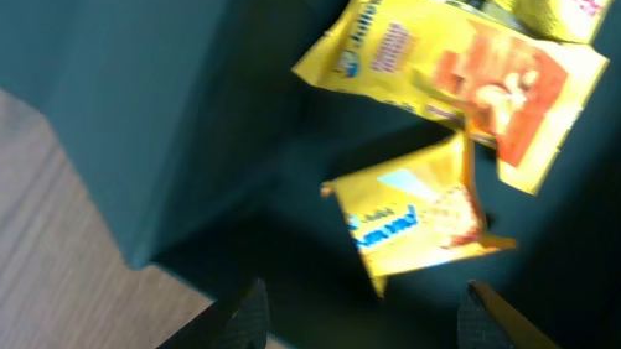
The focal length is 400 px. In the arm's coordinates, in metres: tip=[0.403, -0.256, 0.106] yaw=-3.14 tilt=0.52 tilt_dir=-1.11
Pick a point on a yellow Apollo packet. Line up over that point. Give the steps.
Yellow Apollo packet: at (408, 199)
Spot straight below the gripper: (405, 235)
Offset right in the image: about 0.001 m
Offset up in the image: about 0.015 m
Image right, in the arm's axes = (cos(yaw), sin(yaw)) = (cos(-3.14), sin(-3.14)) = (-1.000, -0.002)
Image up, in the arm's axes = (-sin(yaw), cos(yaw)) = (0.002, -1.000)
Move = offset right * image right + offset up * image up = 0.001 * (-1.000, -0.002) + 0.015 * (0.002, -1.000) = (-0.001, -0.015) m
Goal = tip + move = (0.403, -0.256) + (-0.001, -0.015) = (0.402, -0.271) m
Length of the move = sqrt((-0.001)^2 + (-0.015)^2) = 0.015 m
Lined up to begin with (within 0.02 m)? 0.015 < 0.02, so yes
